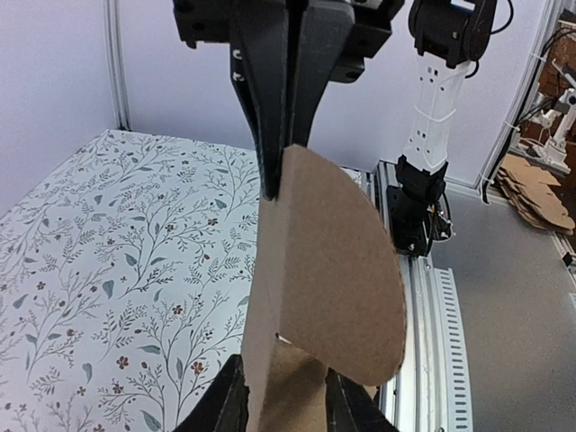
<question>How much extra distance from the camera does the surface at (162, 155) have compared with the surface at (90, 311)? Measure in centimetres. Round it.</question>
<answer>31 centimetres.</answer>
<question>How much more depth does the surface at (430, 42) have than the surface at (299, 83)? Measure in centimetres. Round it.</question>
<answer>21 centimetres.</answer>
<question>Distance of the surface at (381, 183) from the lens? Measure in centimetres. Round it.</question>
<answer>68 centimetres.</answer>
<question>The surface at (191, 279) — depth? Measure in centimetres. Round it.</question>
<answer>43 centimetres.</answer>
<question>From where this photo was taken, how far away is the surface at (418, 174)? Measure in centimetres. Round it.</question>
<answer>47 centimetres.</answer>
